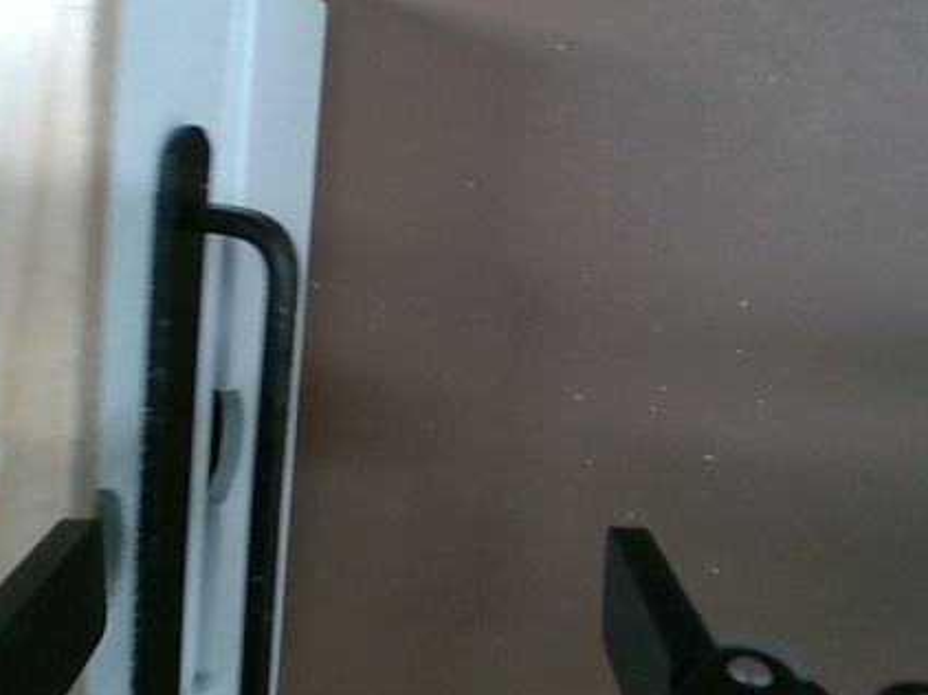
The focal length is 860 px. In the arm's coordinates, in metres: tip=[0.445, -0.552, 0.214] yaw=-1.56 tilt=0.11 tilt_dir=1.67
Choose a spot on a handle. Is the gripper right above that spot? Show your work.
Handle: at (275, 379)
Where the gripper would land: (442, 341)
Gap right in the picture ≈ -0.032 m
Gap up in the picture ≈ 0.023 m, ignoring height (the point only appears below the landing spot because of the viewpoint)
Picture right, in the arm's axes = (cos(yaw), sin(yaw)) = (cos(-1.56), sin(-1.56)) = (0.011, -1.000)
Picture up, in the arm's axes = (-sin(yaw), cos(yaw)) = (1.000, 0.011)
Move = gap right · picture right + gap up · picture up = -0.032 · (0.011, -1.000) + 0.023 · (1.000, 0.011) = (0.023, 0.032) m
Goal = tip + move = (0.445, -0.552) + (0.023, 0.032) = (0.468, -0.520) m
Length of the move = √(0.023² + 0.032²) = 0.039 m
Lined up (within 0.02 m)? 0.039 ≥ 0.02, so no
